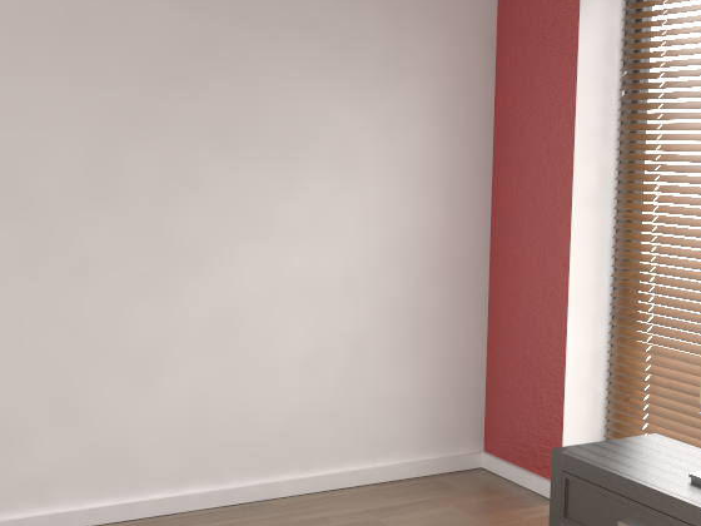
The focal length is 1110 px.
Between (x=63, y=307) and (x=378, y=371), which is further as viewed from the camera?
(x=378, y=371)

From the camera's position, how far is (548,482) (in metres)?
4.07

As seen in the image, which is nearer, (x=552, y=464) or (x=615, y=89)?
(x=552, y=464)

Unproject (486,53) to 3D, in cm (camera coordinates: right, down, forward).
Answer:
(53, -81, 429)

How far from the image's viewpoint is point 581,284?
399 cm

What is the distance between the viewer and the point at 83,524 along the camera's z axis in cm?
372

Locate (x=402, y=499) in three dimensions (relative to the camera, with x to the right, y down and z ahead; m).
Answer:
(0.19, 0.86, 4.05)

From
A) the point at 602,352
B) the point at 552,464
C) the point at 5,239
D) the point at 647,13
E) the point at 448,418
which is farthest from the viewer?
the point at 448,418

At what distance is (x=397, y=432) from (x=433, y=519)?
509 mm

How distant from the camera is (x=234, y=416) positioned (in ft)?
13.0

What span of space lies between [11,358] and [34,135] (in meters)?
0.71

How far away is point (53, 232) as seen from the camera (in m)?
3.60

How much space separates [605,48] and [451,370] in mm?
1360

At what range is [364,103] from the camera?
13.3 ft

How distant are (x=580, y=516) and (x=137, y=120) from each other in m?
1.89

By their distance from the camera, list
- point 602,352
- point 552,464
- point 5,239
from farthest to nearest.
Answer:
point 602,352
point 5,239
point 552,464

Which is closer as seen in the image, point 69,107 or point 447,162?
point 69,107

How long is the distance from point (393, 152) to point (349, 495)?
128 cm

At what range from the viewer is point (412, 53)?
4.14 metres

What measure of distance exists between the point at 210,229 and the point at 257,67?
59 cm

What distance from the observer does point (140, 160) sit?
3703 mm

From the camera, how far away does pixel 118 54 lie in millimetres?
3633

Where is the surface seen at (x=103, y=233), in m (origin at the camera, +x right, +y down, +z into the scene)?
(-0.81, -0.10, 3.67)
